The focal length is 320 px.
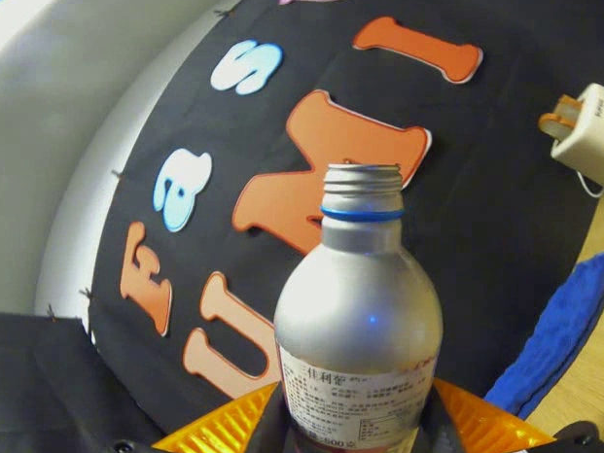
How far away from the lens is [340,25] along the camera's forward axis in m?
0.67

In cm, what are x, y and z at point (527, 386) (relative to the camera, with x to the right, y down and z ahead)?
(31.2, 25.3, 29.6)

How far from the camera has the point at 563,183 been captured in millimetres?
424

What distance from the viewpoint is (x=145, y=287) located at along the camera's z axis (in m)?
0.82

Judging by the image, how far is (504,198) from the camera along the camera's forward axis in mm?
455

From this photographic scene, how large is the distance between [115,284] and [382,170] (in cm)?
109.9

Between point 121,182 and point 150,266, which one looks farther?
point 121,182

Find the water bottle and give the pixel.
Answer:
[357,323]

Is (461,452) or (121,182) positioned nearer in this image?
(461,452)

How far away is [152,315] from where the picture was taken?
78.0 centimetres

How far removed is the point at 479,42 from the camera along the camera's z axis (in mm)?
481

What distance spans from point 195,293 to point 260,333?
0.702ft

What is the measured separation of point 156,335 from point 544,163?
1.04 meters

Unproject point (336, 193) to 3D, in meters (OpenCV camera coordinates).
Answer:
(0.010, -0.011, 0.091)

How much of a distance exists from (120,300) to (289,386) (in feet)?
3.32

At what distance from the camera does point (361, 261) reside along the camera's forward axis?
0.293 ft

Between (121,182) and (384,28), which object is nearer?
(384,28)

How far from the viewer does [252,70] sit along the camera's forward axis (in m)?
0.74
